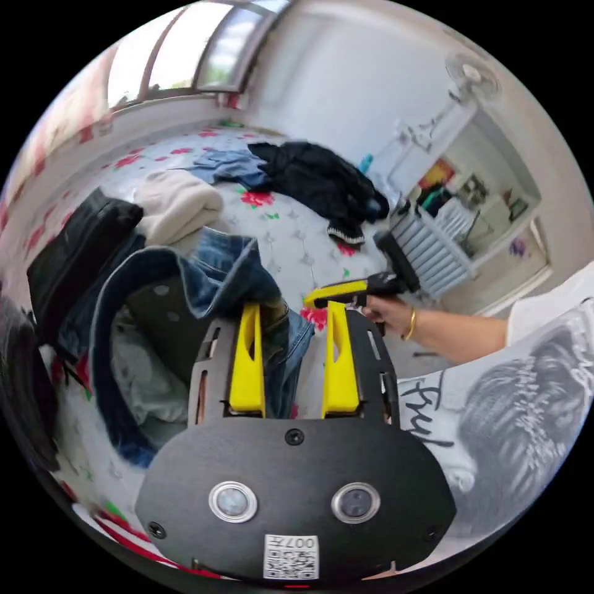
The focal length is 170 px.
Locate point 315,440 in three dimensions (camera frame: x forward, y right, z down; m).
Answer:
(0.045, 0.005, 0.044)

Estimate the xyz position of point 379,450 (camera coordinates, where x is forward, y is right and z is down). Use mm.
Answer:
(41, 26, 48)

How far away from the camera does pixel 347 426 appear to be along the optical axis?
0.159 feet

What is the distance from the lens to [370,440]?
0.144 ft

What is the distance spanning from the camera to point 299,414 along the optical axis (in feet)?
1.027

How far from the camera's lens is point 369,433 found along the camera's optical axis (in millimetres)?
46

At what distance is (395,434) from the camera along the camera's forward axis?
4.5cm

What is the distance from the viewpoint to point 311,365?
372 millimetres

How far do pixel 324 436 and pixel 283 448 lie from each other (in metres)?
0.014

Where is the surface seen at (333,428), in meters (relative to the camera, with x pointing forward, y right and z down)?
(0.048, 0.012, 0.042)

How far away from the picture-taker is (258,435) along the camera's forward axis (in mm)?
46

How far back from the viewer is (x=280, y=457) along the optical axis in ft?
0.131

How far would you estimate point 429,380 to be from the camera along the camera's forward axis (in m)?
0.173
